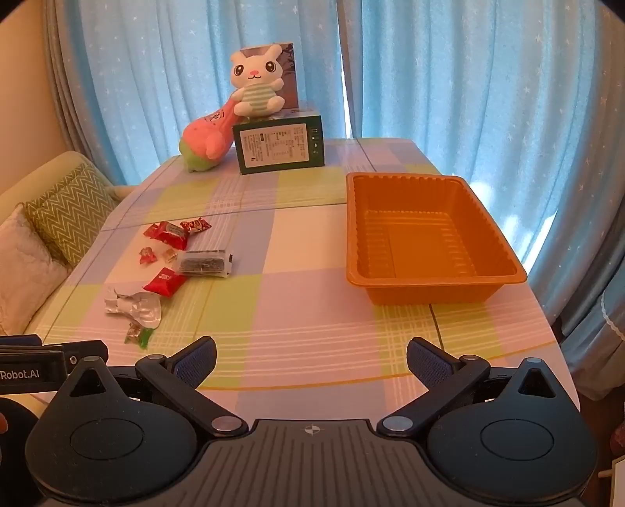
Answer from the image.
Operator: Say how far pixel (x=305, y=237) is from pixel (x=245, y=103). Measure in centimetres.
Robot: 37.3 cm
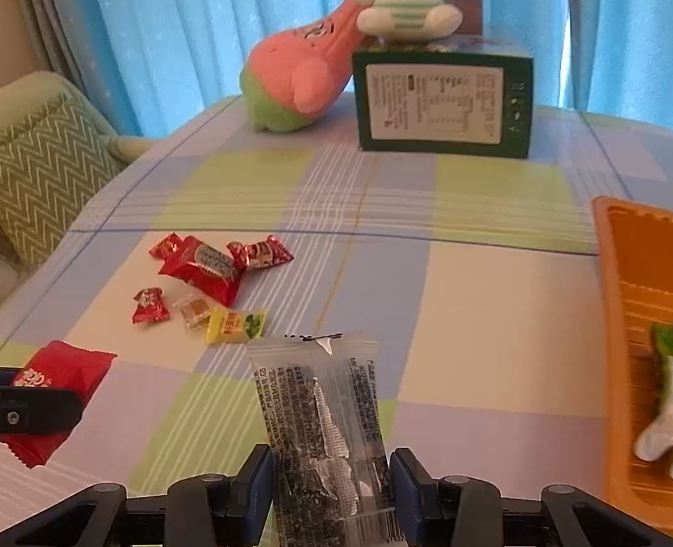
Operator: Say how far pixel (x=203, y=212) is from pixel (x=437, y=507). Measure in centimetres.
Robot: 46.3 cm
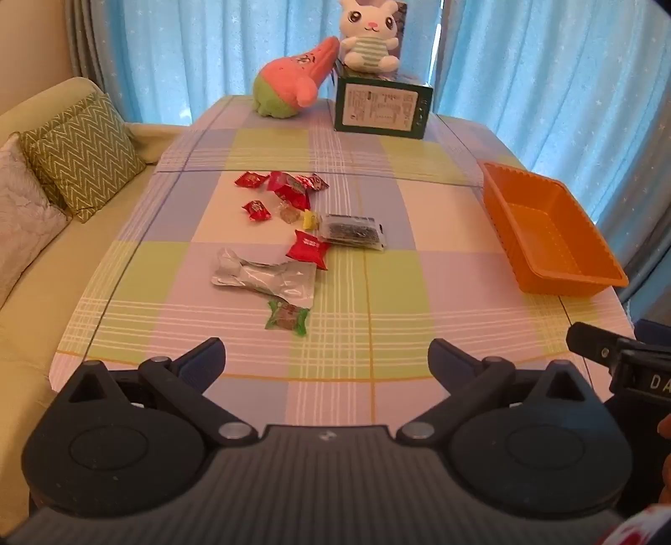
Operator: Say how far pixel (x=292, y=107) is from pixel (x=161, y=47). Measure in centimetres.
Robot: 83.1 cm
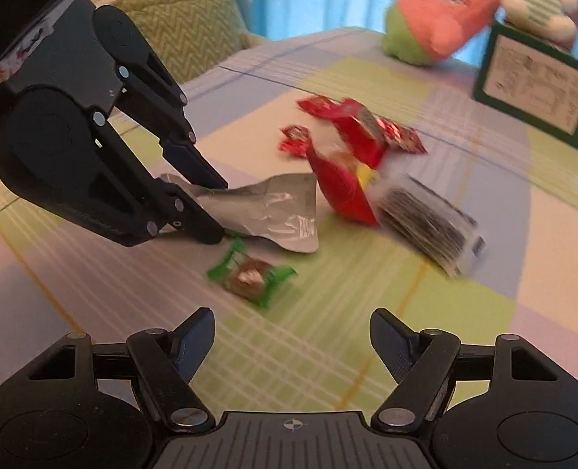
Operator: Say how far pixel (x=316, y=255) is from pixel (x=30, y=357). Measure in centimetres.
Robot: 19.1 cm
